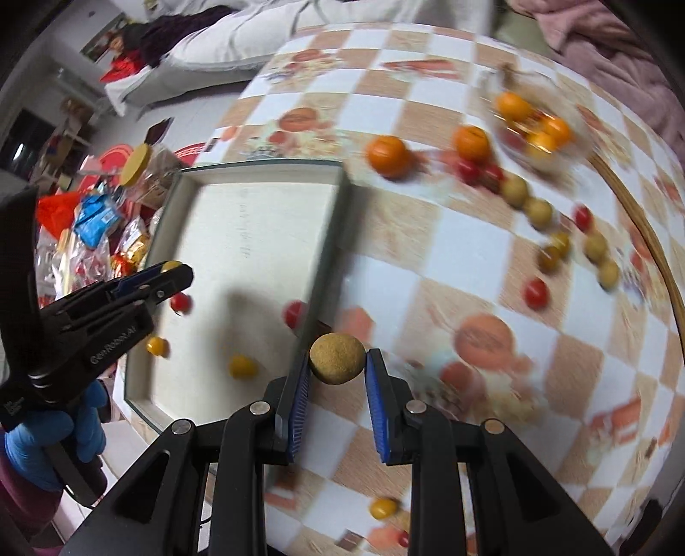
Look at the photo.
- How much distance lies between the spot at (379,242) and the checked table at (449,239), point to point?
A. 57 millimeters B. 34 millimeters
- A
- depth of the checked table at (449,239)
A. 105 millimeters B. 57 millimeters C. 357 millimeters D. 194 millimeters
- D
- depth from camera for the spot at (242,358)
A. 427 millimeters B. 895 millimeters C. 204 millimeters
- C
- Looking at this photo, what's the depth of the rough brownish longan at (336,359)?
A. 26 millimeters B. 112 millimeters C. 54 millimeters
- B
- how far away is the spot at (161,347) from the camera in this shot
A. 123 millimeters B. 240 millimeters C. 63 millimeters
- B
- Compared with the spot at (137,181), is the spot at (516,125) closer to the camera?
A. No B. Yes
- B
- Relative to the spot at (413,428), how far back does the spot at (539,297) sit?
A. 81 millimeters B. 296 millimeters C. 568 millimeters D. 155 millimeters
- A
